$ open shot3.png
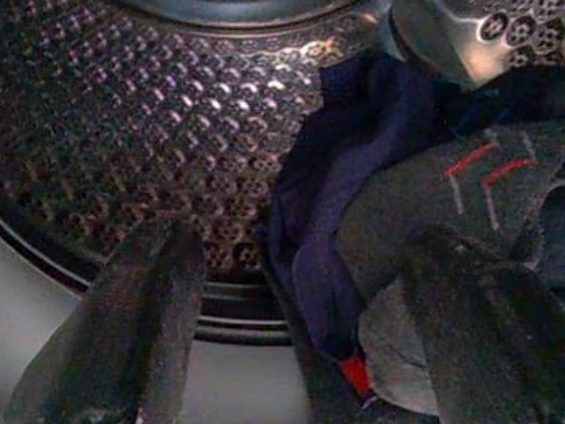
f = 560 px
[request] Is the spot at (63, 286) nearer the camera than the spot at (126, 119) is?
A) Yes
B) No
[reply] A
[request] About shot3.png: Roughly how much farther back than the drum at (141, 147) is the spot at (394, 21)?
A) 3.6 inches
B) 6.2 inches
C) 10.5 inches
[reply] A
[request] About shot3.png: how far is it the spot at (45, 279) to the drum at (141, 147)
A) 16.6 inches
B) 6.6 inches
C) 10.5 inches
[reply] C
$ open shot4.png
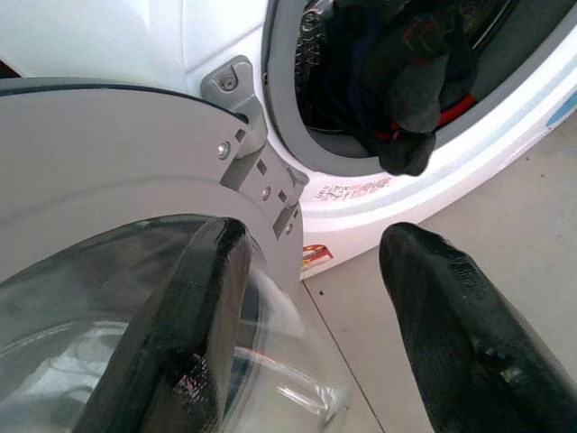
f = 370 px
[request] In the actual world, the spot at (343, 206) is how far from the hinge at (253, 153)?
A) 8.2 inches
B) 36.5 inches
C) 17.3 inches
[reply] A
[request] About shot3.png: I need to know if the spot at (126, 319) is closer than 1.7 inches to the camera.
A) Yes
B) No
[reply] B
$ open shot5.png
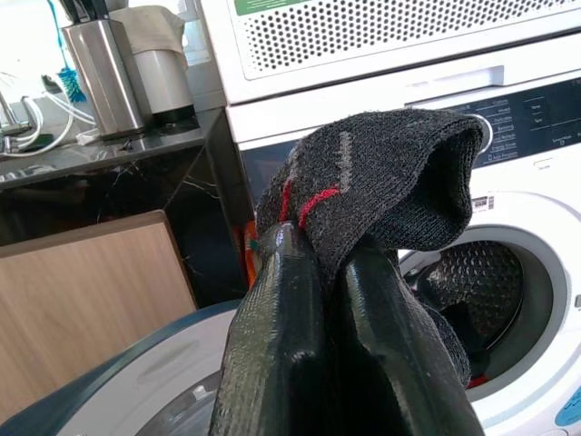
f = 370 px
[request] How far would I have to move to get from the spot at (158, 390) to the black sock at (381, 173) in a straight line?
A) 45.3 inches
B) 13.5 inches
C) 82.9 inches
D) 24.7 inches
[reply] B
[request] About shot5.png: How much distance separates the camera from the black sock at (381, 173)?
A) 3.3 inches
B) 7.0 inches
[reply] A
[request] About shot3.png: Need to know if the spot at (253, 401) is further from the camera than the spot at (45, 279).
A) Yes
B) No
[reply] A
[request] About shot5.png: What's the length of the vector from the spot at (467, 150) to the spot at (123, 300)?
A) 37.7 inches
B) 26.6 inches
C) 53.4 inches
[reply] B
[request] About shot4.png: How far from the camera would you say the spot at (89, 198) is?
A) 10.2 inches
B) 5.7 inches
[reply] B
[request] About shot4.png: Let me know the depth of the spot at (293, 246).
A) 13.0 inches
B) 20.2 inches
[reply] A
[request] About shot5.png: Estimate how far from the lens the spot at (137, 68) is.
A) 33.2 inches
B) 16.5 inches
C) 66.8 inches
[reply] A
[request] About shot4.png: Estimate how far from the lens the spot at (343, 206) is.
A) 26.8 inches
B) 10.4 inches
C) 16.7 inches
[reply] C
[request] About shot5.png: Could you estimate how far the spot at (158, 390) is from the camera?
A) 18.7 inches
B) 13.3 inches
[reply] B
